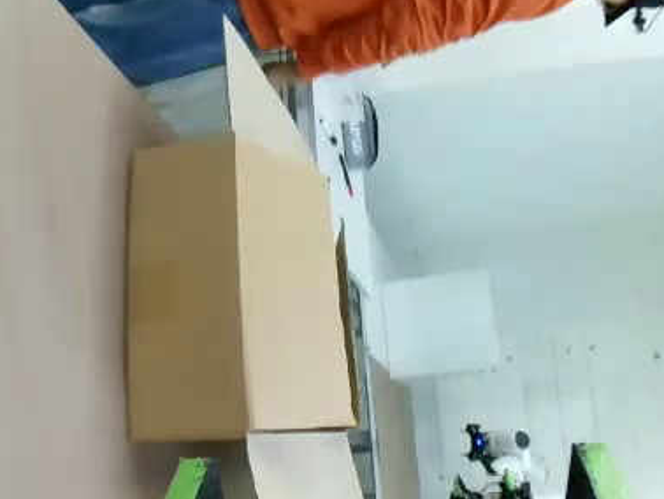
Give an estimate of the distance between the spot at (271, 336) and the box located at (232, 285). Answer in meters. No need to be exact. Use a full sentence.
In the real scene, the spot at (271, 336) and the box located at (232, 285) are separated by 0.05 m, point to point.
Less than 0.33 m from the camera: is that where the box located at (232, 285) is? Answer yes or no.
No
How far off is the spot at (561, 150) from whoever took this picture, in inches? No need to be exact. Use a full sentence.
Seen from the camera, the spot at (561, 150) lies at a depth of 92 in.
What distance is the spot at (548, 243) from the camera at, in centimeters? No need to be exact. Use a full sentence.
Along the camera's viewing axis, the spot at (548, 243) is 313 cm out.
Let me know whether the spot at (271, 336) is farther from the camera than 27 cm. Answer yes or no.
Yes
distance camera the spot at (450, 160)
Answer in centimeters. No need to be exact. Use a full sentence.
The range from the camera to the spot at (450, 160) is 241 cm.
